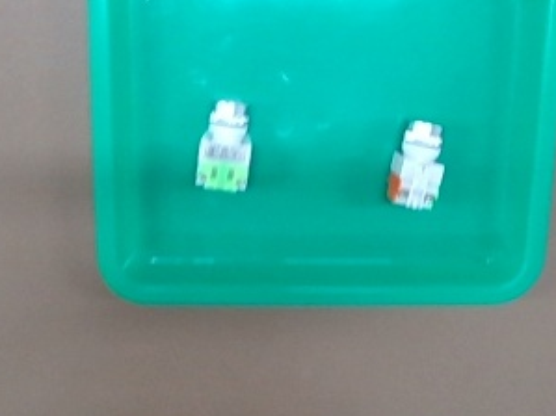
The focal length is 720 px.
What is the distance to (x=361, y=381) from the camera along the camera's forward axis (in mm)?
595

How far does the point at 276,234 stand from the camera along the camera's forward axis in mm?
559

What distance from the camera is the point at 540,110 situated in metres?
0.520

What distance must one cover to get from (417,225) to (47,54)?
30.7 cm

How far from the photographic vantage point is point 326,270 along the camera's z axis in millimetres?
557

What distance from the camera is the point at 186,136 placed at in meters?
0.536

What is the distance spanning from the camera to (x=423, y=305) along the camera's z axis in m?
0.582

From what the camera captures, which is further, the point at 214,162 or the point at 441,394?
the point at 441,394

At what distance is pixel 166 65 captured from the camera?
52.2 centimetres

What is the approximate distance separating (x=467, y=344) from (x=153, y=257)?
0.859 ft

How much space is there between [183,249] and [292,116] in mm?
133

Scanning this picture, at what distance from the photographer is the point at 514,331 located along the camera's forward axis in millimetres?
592

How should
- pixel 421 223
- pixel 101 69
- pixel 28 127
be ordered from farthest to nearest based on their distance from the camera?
pixel 421 223
pixel 28 127
pixel 101 69

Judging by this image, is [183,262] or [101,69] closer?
[101,69]

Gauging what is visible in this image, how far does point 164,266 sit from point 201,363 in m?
0.089

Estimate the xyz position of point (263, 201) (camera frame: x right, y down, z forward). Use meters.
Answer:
(-0.012, -0.005, 0.552)

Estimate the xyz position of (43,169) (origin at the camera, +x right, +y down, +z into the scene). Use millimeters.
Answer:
(-177, -29, 536)

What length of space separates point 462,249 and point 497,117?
0.106 m

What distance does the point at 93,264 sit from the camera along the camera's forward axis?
557 millimetres

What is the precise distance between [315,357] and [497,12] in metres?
0.301

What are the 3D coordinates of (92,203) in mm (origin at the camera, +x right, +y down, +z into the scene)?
(-142, -4, 545)

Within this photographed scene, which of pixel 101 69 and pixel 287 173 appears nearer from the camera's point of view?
pixel 101 69

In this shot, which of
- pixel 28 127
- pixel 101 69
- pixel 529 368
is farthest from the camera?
pixel 529 368
